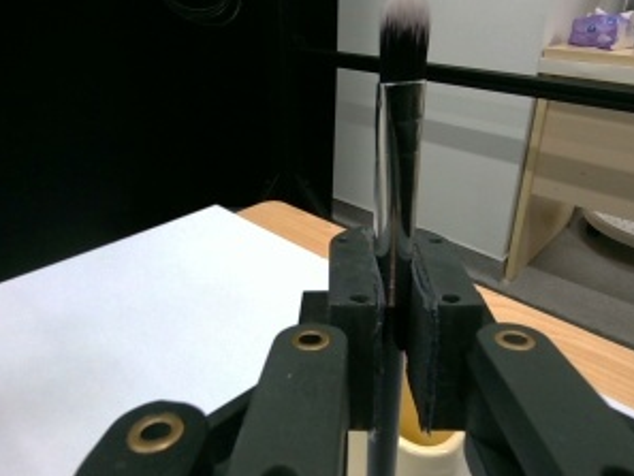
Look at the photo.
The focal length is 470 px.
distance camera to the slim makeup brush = 0.09 m.
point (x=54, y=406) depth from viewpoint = 0.35 m.
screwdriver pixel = No screwdriver in view.
